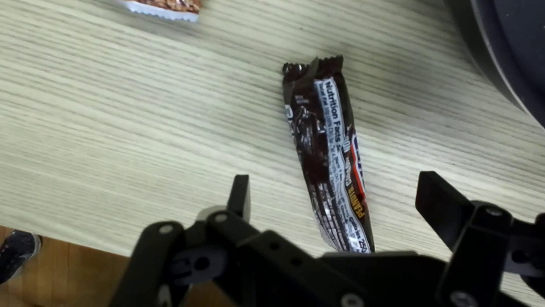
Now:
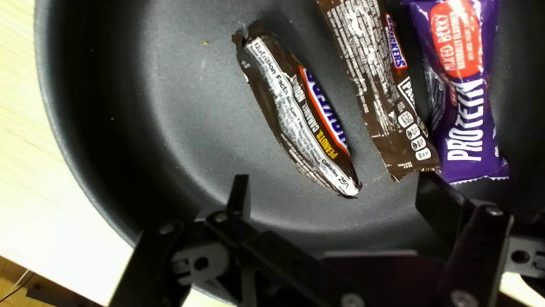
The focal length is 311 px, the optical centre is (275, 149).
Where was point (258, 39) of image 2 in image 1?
moved
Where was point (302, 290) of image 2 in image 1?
on the gripper
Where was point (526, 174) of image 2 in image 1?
out of view
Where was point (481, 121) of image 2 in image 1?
out of view
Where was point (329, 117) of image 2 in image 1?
moved
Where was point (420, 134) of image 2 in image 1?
out of view
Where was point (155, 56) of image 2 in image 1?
out of view
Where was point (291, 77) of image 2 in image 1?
moved
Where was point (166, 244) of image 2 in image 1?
on the gripper
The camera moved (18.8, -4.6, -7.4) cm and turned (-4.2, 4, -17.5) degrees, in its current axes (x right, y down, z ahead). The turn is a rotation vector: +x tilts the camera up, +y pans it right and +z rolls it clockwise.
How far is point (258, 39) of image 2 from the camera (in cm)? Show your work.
Match in image 1: it moved, so can't triangulate
Depth by eye ≈ 16.4 cm
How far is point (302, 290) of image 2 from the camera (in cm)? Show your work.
Match in image 1: it moves with the camera, so can't triangulate
Depth by eye ≈ 7.4 cm
